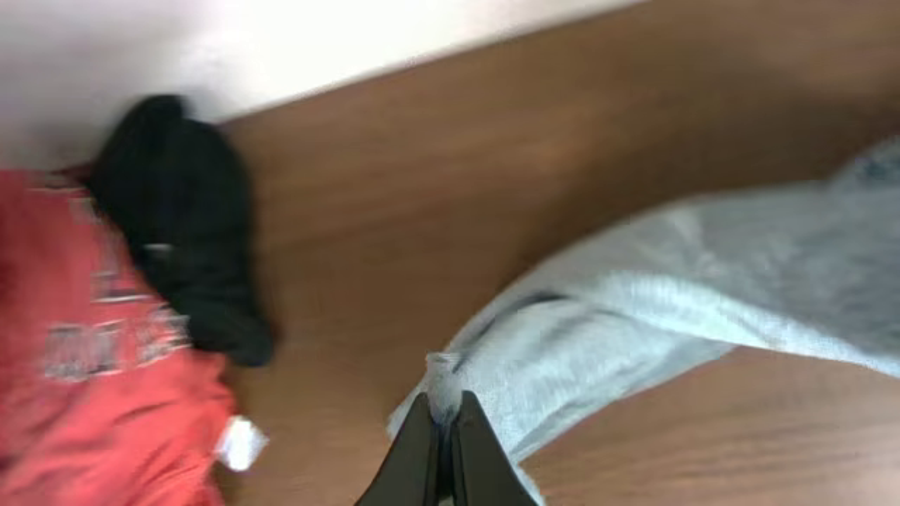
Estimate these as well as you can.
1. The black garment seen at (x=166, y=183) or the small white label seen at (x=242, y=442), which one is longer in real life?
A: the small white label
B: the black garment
B
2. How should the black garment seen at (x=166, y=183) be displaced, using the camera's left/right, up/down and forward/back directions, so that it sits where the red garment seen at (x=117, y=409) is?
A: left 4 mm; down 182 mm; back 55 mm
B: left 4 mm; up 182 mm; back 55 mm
A
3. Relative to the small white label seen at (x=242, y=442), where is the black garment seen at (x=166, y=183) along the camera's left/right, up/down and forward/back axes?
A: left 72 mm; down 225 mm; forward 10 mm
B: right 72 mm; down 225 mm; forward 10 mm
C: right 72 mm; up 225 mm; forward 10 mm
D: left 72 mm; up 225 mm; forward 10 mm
D
